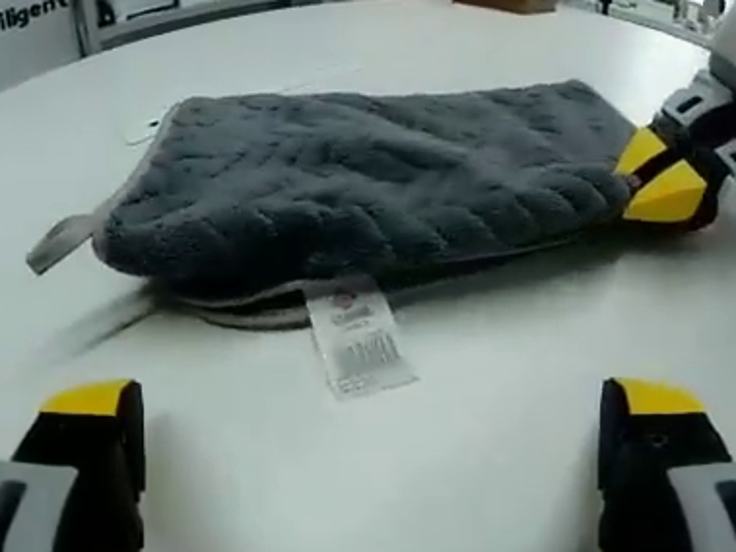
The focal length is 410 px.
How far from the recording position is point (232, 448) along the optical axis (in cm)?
12.4

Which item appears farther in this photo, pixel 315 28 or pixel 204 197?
pixel 315 28

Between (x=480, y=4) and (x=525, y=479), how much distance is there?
1307mm

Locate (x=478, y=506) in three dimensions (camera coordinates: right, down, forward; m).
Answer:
(0.033, 0.072, 0.109)

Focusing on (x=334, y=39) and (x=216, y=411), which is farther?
(x=334, y=39)

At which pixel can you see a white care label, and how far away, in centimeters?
(358,339), 16.0 centimeters

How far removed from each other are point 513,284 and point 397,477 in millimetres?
102

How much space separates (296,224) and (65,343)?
122 millimetres

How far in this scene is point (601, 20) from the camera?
1.131m

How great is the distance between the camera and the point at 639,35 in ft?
3.190

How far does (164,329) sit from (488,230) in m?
0.143

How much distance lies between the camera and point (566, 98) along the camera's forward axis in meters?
0.278

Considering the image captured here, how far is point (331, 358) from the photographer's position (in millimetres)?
153

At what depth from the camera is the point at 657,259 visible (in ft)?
0.612

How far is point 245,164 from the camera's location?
0.632 feet

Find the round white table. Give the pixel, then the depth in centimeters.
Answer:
(517, 381), 14.3 centimeters

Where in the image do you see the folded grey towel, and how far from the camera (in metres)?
(371, 177), 0.189 metres

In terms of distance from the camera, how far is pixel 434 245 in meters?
0.161

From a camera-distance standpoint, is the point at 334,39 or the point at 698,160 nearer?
the point at 698,160

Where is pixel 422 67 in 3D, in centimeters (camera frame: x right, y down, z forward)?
(6.7, -24.9, 44.5)
